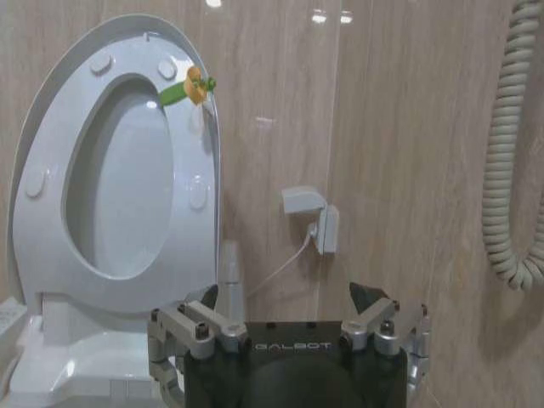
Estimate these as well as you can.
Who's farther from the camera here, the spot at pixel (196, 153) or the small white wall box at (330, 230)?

the small white wall box at (330, 230)

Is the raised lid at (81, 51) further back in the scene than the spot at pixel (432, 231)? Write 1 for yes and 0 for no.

1

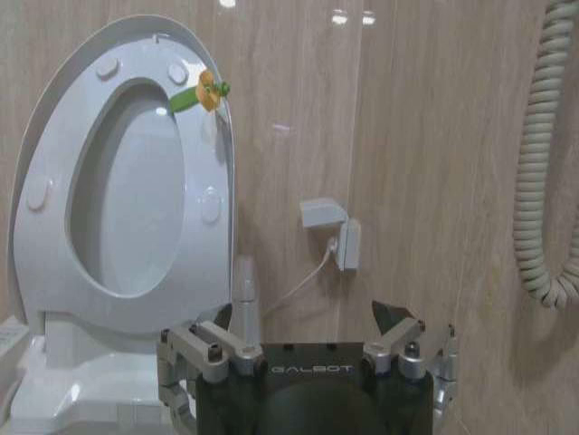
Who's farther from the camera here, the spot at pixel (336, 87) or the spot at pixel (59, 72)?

the spot at pixel (336, 87)

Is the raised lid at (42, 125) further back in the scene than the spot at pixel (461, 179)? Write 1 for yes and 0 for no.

1

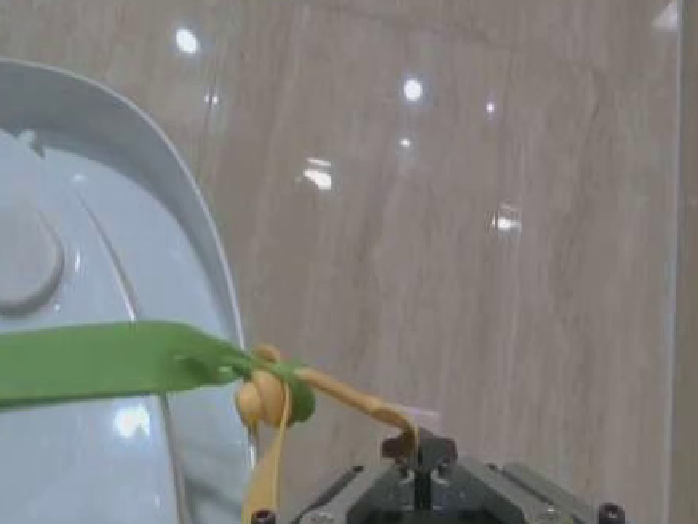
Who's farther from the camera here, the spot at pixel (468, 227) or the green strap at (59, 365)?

the spot at pixel (468, 227)

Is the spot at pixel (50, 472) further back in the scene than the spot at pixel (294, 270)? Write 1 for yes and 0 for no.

0

